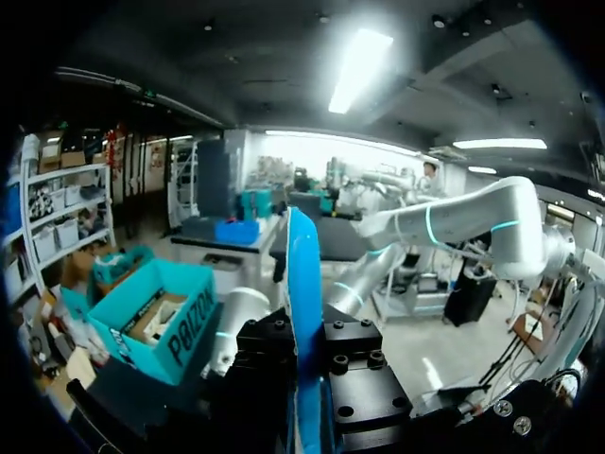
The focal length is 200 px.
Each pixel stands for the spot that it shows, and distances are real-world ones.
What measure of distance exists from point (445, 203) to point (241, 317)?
0.482 m

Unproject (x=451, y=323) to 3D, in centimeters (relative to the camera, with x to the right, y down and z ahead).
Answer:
(152.5, 97.5, 156.6)

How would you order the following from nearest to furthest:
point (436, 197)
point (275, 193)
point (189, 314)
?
point (189, 314) → point (436, 197) → point (275, 193)

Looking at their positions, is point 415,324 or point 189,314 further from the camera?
point 415,324

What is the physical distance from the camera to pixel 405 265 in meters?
2.147

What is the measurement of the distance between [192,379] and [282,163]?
559.6 centimetres

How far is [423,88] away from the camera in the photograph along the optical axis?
222.3cm

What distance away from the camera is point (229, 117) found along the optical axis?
4341mm

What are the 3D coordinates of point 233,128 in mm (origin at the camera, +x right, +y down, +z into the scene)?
(-2231, -3085, 5034)

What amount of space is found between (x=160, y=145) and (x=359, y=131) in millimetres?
5109

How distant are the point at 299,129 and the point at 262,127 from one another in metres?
1.027

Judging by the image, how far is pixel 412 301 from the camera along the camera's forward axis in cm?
165.0

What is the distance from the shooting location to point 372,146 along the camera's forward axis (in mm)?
5070

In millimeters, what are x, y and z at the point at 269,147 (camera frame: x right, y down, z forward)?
(-1120, -2478, 5359)

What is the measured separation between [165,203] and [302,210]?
13.310 ft

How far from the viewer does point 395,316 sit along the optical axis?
5.431 feet

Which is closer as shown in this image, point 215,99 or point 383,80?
point 383,80

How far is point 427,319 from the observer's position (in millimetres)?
1687

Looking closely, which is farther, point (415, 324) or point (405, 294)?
point (405, 294)

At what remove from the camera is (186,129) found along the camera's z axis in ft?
14.120

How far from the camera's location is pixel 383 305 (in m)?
1.823

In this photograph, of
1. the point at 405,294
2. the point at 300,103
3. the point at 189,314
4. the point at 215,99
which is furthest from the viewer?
the point at 300,103

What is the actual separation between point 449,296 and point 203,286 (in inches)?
85.25
